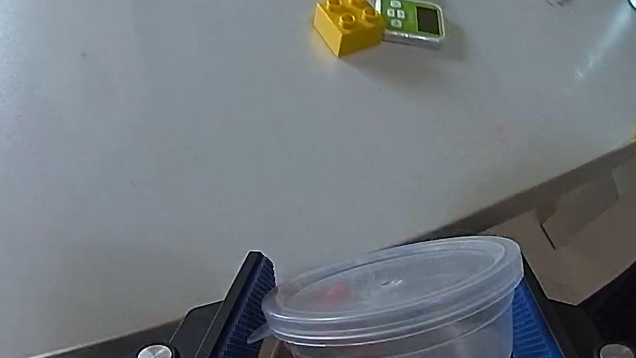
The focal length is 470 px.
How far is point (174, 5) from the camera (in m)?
0.272
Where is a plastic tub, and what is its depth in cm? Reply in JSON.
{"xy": [408, 329], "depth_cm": 8.1}
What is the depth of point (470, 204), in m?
0.241
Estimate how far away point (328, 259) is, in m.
0.208
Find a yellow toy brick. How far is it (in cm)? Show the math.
Location: (348, 25)
Opposite edges: (318, 33), (377, 12)
Size in the image = √((377 - 318)² + (33 - 12)²) = 63 px
Real size ≈ 3.7 cm
Distance from the camera = focal length × real size / size in the image = 470 × 3.7 / 63 = 27.6 cm
